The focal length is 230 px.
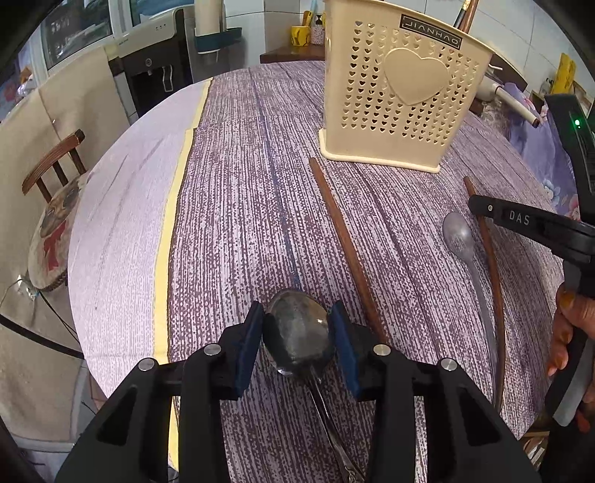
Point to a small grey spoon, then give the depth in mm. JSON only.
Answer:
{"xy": [460, 237], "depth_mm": 144}

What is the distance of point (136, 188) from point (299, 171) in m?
0.166

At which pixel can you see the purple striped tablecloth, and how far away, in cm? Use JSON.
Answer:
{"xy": [241, 185], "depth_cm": 18.2}

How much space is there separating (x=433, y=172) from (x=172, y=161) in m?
0.277

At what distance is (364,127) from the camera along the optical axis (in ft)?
0.570

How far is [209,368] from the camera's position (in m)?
0.065

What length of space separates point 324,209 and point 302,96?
23.7cm

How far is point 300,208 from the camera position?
6.65 inches

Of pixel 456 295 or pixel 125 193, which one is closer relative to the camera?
pixel 456 295

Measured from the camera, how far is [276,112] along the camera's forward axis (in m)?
0.256

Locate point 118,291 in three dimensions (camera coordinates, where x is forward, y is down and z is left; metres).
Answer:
(0.129, 0.031, 0.133)

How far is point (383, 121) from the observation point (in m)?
0.167

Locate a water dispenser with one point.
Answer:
[156, 75]

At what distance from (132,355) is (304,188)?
17.7 cm

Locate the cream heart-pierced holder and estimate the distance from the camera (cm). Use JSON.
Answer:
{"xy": [405, 104], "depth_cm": 14.5}

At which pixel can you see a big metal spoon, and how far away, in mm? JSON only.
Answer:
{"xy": [296, 334], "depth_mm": 102}

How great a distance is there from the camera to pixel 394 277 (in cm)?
14.0

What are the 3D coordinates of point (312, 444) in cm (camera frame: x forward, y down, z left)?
(8.7, 10.2, -0.7)

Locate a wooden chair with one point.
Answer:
[51, 160]

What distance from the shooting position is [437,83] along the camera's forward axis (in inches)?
4.67

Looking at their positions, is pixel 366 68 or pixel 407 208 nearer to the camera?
pixel 366 68

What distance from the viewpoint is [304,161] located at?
0.655ft
